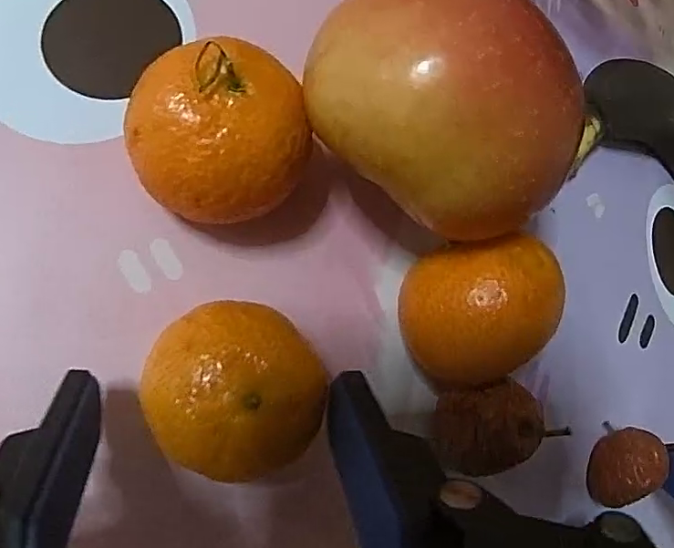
Which is nearer in depth, the spot at pixel (326, 113) or the spot at pixel (548, 333)?

spot at pixel (326, 113)

Which of the two, the spot at pixel (435, 53) or the spot at pixel (644, 307), is further from the camera?

spot at pixel (644, 307)

camera to the spot at pixel (25, 62) distance pls
In mm, please. A rough figure will do. Just the number.

128

What is the distance between the camera and the spot at pixel (166, 174), in mm? A rough figure will do. Just the number.

115

What distance is the spot at pixel (181, 439) from the camera at, in mm? A rough figure will do. Just the number.

107

